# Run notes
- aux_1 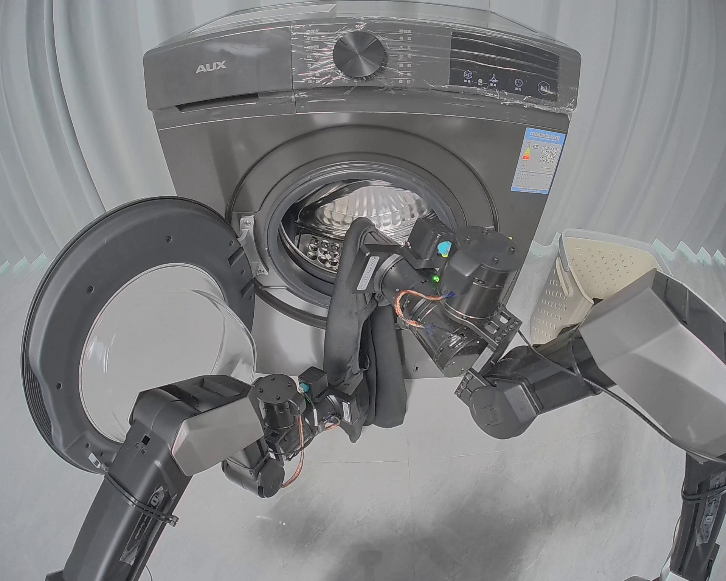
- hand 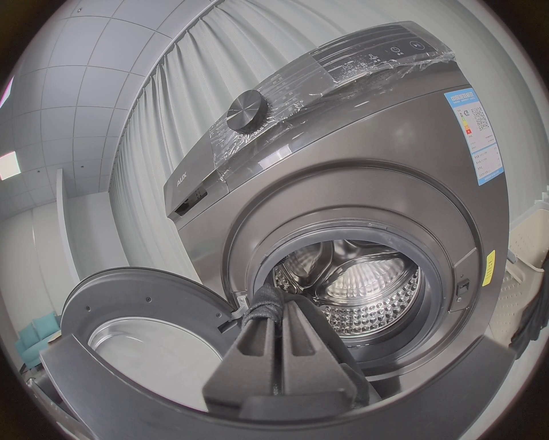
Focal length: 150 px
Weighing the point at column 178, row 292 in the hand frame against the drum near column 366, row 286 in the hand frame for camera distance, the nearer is the point at column 178, row 292 in the hand frame.
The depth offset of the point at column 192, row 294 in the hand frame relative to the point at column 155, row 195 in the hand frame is -99.7 cm.
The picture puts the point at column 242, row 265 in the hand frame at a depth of 26.2 cm.
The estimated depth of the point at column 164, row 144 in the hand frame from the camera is 103.5 cm.
